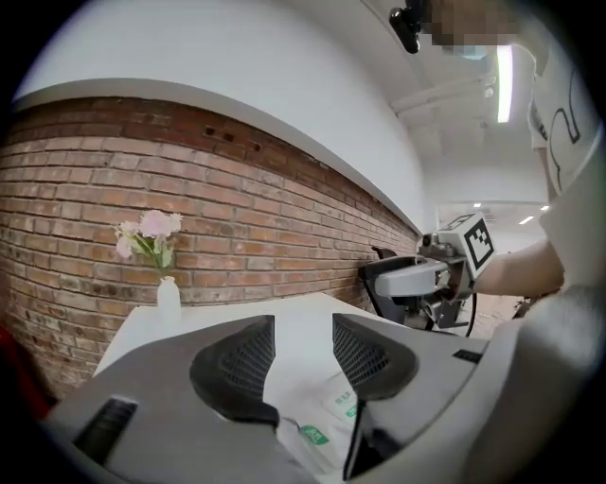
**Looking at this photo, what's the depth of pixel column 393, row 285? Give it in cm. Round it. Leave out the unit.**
13

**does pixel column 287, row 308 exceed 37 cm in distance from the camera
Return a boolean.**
True

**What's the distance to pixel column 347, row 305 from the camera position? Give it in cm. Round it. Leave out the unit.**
60

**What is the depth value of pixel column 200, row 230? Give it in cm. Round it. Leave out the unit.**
41

